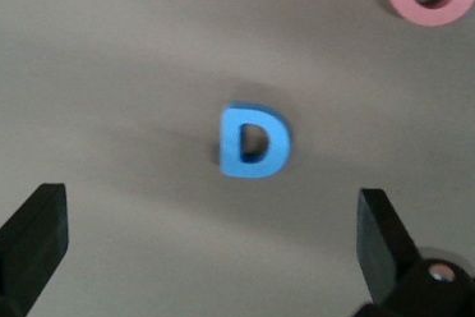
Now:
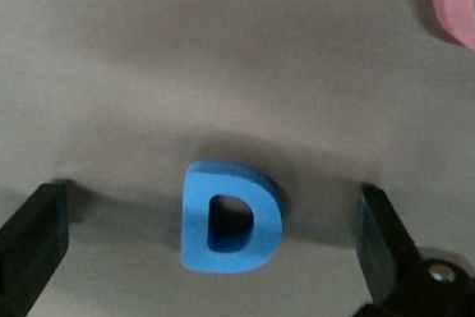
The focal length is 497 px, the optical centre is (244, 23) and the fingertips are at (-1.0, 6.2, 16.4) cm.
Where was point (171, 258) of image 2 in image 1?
[213, 167]
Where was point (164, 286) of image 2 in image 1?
[208, 188]
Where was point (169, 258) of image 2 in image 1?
[211, 167]
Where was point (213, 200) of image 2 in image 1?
[242, 127]
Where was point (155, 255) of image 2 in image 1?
[202, 167]
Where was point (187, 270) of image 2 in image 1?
[224, 175]
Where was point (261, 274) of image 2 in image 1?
[276, 178]
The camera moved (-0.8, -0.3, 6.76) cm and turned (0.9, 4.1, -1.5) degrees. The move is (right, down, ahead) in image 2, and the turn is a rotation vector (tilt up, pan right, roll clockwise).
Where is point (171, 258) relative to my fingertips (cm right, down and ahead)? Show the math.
Same point in image 1: (213, 167)
Lens distortion: small
Corrected for the turn = (213, 167) rotated by (-0.9, -4.1, 1.5) degrees = (173, 175)
Disparity in y = 175 − 258 = -83 px
Pixels from centre = 175 − 23 = 152 px
Depth = (focal length × move down − pixels from centre × move ahead) ÷ disparity = (497 × (-0.3) − 152 × 6.76) ÷ (-83) = (-149.1 − 1027.52) ÷ (-83) = -1176.62 ÷ (-83) = 14.2 cm
Right of the camera = (x − centre x) × depth ÷ focal length = (171 − 244) × 14.2 ÷ 497 = -2.1 cm
Down from the camera = (y − centre y) × depth ÷ focal length = (258 − 23) × 14.2 ÷ 497 = 6.7 cm
From the fingertips = (right, down, depth) − fingertips = (-2.1, 6.7, 14.2) − (-1.0, 6.2, 16.4) = (-1.1, 0.5, -2.2) cm
Between the fingers? yes
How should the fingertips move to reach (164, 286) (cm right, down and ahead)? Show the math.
Same point in image 1: (208, 188)
Lens distortion: small
Corrected for the turn = (208, 188) rotated by (-0.9, -4.1, 1.5) degrees = (167, 197)
Disparity in y = 197 − 286 = -89 px
Pixels from centre = 197 − 23 = 174 px
Depth = (focal length × move down − pixels from centre × move ahead) ÷ disparity = (497 × (-0.3) − 174 × 6.76) ÷ (-89) = (-149.1 − 1176.24) ÷ (-89) = -1325.34 ÷ (-89) = 14.9 cm
Right of the camera = (x − centre x) × depth ÷ focal length = (164 − 244) × 14.9 ÷ 497 = -2.4 cm
Down from the camera = (y − centre y) × depth ÷ focal length = (286 − 23) × 14.9 ÷ 497 = 7.9 cm
From the fingertips = (right, down, depth) − fingertips = (-2.4, 7.9, 14.9) − (-1.0, 6.2, 16.4) = (-1.4, 1.7, -1.5) cm
Between the fingers? maybe
